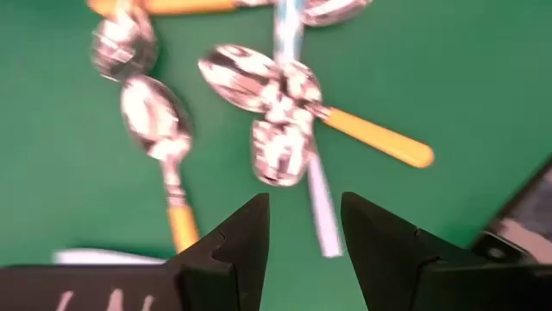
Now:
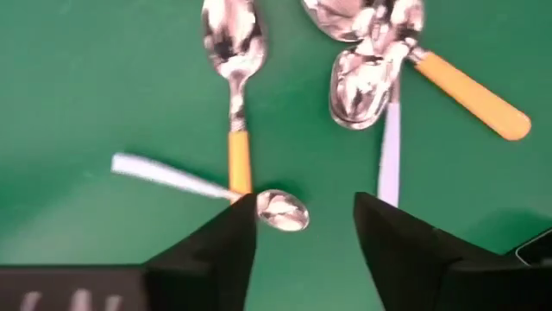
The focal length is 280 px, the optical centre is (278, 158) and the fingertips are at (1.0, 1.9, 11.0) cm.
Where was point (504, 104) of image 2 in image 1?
[406, 139]
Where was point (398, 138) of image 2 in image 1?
[325, 186]
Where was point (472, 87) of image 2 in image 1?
[377, 131]
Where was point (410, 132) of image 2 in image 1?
[335, 178]
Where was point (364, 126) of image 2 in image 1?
[292, 182]
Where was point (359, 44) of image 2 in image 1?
[270, 113]
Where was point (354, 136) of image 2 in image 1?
[286, 193]
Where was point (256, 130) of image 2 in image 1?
[196, 204]
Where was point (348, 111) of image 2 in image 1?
[272, 173]
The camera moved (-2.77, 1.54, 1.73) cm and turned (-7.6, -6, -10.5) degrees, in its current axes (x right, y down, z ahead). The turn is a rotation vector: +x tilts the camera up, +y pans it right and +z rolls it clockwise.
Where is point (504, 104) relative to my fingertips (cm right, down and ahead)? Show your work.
In image 1: (406, 139)
Lens distortion: small
Without the rotation = (406, 139) rotated by (7.6, 6, 10.5) degrees = (450, 127)
Parallax in x = 450 − 504 = -54 px
Pixels from centre = 450 − 278 = 172 px
Depth = (focal length × move right − pixels from centre × move ahead) ÷ parallax = (280 × (-2.77) − 172 × 1.73) ÷ (-54) = (-775.6 − 297.56) ÷ (-54) = -1073.16 ÷ (-54) = 19.9 cm
Right of the camera ≈ 16.3 cm
Down from the camera ≈ -3.9 cm
From the fingertips = (right, down, depth) − fingertips = (16.3, -3.9, 19.9) − (1.0, 1.9, 11.0) = (15.3, -5.8, 8.9) cm
Would the fingertips close on that exact spot? no
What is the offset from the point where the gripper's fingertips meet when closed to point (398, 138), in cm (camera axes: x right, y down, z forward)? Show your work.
In image 1: (325, 186)
Lens distortion: small
Without the rotation = (325, 186) rotated by (7.6, 6, 10.5) degrees = (353, 160)
Parallax in x = 353 − 398 = -45 px
Pixels from centre = 353 − 278 = 75 px
Depth = (focal length × move right − pixels from centre × move ahead) ÷ parallax = (280 × (-2.77) − 75 × 1.73) ÷ (-45) = (-775.6 − 129.75) ÷ (-45) = -905.35 ÷ (-45) = 20.1 cm
Right of the camera = (x − centre x) × depth ÷ focal length = (398 − 278) × 20.1 ÷ 280 = 8.6 cm
Down from the camera = (y − centre y) × depth ÷ focal length = (138 − 158) × 20.1 ÷ 280 = -1.4 cm
From the fingertips = (right, down, depth) − fingertips = (8.6, -1.4, 20.1) − (1.0, 1.9, 11.0) = (7.6, -3.3, 9.1) cm
Would the fingertips close on that exact spot? no
